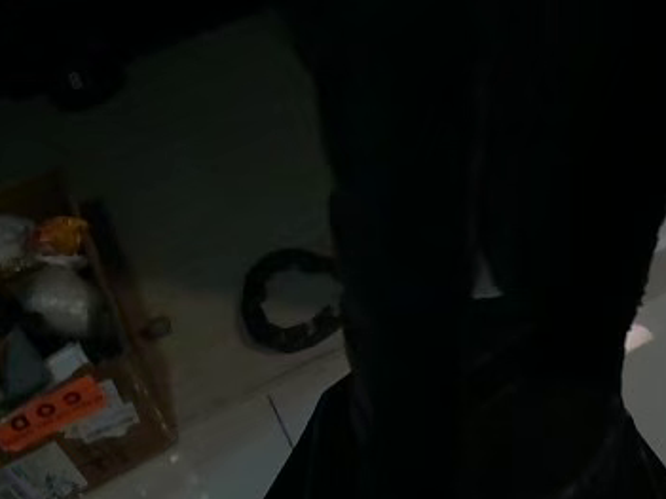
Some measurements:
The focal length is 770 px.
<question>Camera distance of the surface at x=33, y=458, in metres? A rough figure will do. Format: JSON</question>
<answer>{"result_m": 0.88}</answer>
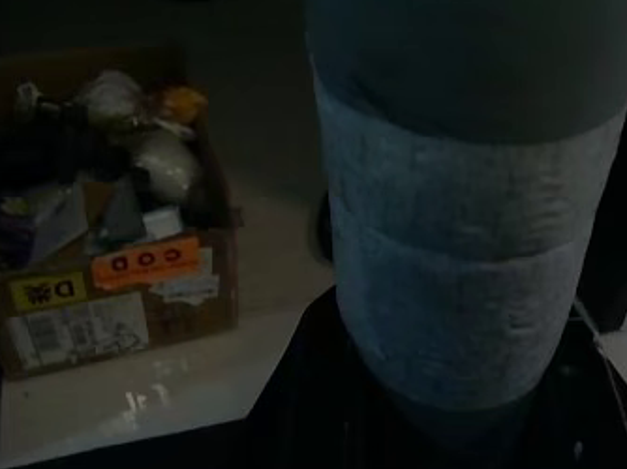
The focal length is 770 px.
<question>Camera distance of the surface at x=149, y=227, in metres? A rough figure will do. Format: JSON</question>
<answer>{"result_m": 0.95}</answer>
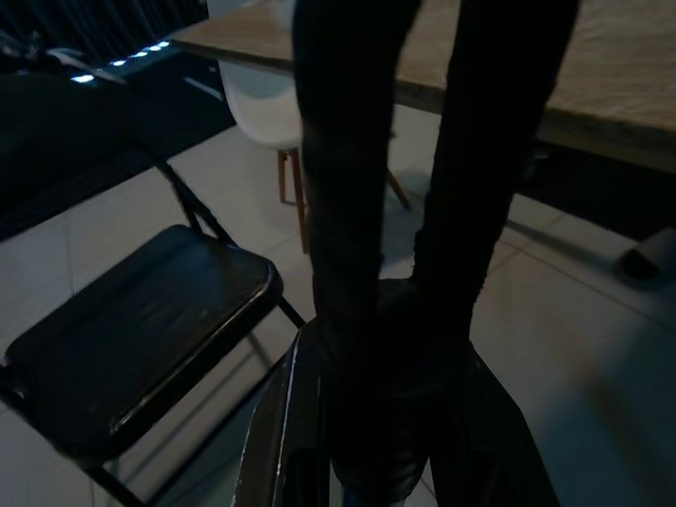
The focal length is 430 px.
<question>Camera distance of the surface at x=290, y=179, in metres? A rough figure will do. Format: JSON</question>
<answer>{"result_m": 1.50}</answer>
